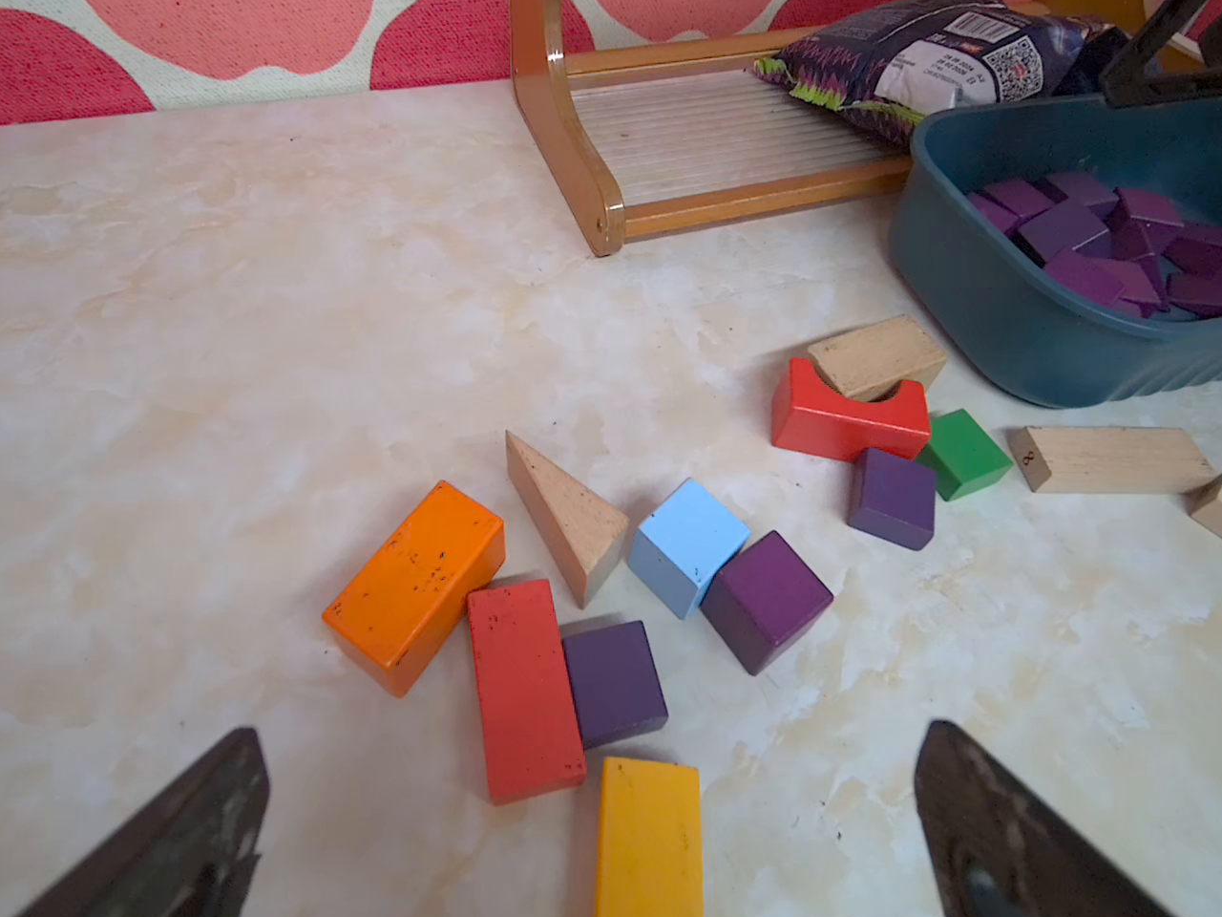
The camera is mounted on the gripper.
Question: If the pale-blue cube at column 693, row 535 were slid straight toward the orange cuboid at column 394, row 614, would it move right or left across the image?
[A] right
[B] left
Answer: [B] left

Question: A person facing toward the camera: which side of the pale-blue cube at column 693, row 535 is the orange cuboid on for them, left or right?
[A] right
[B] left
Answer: [A] right

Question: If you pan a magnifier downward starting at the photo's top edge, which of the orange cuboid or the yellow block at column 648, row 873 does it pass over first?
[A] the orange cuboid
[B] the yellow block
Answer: [A] the orange cuboid

